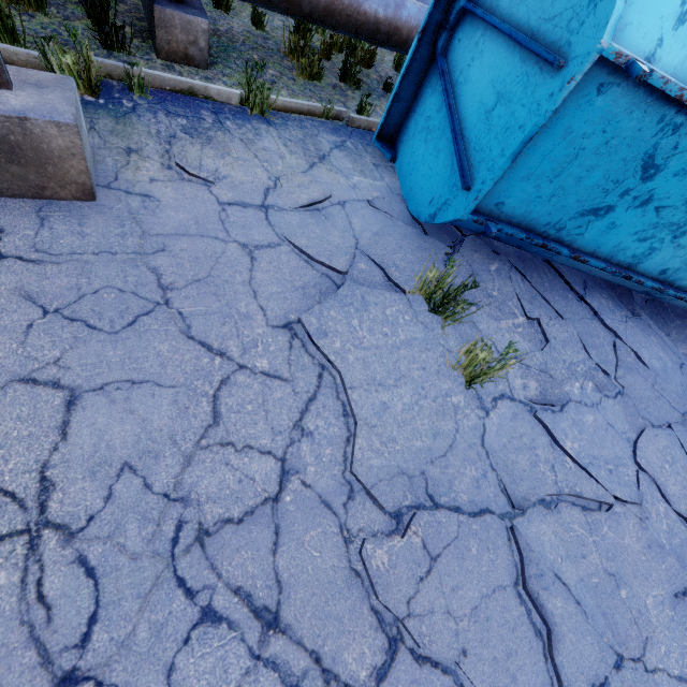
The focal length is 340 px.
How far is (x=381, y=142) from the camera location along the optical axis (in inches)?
182

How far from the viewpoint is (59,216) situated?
8.05ft

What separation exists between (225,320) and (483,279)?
2799 millimetres

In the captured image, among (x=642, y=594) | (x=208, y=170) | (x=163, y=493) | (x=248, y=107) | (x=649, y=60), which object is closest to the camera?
(x=163, y=493)

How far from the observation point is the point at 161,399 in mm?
2014

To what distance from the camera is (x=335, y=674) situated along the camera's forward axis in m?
1.61

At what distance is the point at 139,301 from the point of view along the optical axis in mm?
2307

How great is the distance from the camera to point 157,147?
3.22 metres

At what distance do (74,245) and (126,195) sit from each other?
0.66 meters

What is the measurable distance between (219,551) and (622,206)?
13.4 feet

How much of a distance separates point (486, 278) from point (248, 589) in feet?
11.6

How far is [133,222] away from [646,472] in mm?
4808

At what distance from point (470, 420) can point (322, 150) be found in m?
3.59

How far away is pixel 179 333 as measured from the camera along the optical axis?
7.48ft

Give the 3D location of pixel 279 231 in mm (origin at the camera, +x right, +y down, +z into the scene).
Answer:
(-588, -1033, 3164)

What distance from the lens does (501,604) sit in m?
2.02

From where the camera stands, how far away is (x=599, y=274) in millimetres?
4000

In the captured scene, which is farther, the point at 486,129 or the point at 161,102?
the point at 161,102

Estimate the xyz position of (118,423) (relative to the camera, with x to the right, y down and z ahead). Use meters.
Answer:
(-1.22, 0.44, 1.87)

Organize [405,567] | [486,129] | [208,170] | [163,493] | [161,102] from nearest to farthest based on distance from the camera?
[163,493], [405,567], [486,129], [208,170], [161,102]

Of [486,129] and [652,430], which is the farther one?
[652,430]

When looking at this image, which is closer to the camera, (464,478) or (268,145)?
(464,478)

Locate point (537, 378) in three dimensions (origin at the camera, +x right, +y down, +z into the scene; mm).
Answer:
(1823, 328, 3232)
